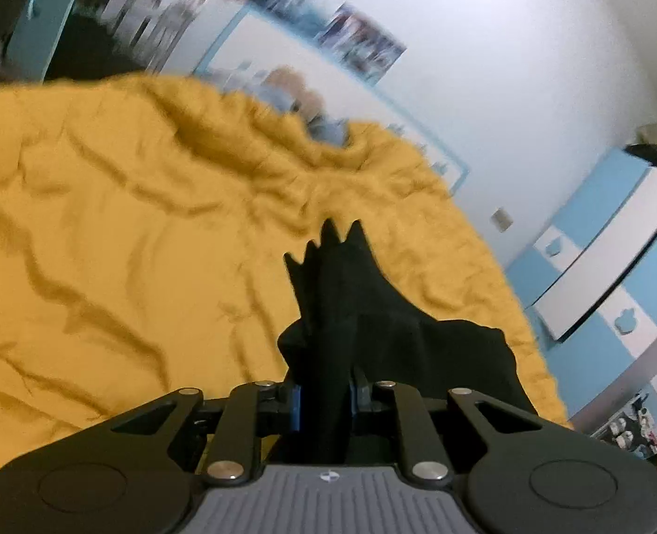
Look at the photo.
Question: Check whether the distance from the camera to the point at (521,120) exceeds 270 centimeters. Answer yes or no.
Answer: no

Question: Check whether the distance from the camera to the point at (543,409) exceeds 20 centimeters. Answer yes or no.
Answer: yes

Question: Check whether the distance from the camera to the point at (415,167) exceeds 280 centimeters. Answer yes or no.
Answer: no

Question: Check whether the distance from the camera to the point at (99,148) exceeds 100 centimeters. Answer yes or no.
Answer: no

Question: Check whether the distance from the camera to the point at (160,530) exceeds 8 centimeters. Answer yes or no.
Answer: no

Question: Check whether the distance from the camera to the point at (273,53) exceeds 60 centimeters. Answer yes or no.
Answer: yes

